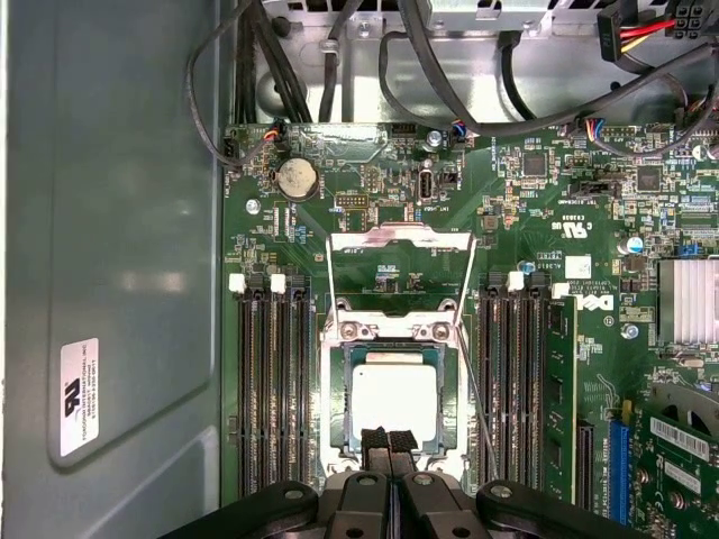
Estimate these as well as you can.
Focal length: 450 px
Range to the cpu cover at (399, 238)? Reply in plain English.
The cpu cover at (399, 238) appears at a camera distance of 22.1 cm.
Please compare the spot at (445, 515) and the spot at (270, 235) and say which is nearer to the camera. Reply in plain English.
Checking the spot at (445, 515) against the spot at (270, 235), the one with less depth is the spot at (445, 515).
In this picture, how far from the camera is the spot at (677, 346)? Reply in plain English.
Relative to the camera, the spot at (677, 346) sits at a depth of 22.4 cm.
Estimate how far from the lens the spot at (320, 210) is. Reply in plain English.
The spot at (320, 210) lies at roughly 23.3 cm from the camera.
